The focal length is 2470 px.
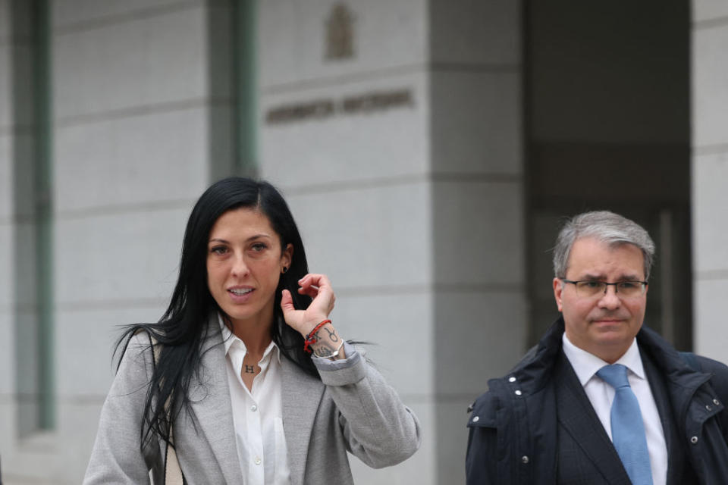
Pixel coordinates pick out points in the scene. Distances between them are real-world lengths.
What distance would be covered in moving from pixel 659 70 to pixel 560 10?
4.35 feet

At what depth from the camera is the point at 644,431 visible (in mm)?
7789

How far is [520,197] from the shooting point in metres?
20.9

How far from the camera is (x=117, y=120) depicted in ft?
81.1

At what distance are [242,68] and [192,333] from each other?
624 inches

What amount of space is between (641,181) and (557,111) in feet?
4.66

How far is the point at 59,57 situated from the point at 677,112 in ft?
21.4

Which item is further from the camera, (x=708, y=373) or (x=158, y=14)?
(x=158, y=14)

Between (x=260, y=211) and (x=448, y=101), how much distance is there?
1258 cm

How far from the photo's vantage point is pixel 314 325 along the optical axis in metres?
7.45

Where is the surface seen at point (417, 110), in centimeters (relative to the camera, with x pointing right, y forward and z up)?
(44, 2011, 108)

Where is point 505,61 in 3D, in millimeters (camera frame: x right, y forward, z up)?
(1191, 20797, 1523)

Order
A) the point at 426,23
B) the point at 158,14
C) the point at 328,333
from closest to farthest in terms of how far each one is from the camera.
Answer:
the point at 328,333
the point at 426,23
the point at 158,14

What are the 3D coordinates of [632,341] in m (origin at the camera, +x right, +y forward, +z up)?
(0.88, 8.07, -0.32)

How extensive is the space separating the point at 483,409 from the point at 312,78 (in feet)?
45.4

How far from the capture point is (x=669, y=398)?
8.00 meters

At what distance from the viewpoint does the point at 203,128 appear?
2312cm

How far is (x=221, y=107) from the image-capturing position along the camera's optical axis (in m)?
23.3

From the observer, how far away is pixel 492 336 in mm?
20594

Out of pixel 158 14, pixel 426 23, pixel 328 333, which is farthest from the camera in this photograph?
pixel 158 14

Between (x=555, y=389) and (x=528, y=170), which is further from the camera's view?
(x=528, y=170)

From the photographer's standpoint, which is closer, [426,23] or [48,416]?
[426,23]

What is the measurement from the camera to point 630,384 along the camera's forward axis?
8078mm
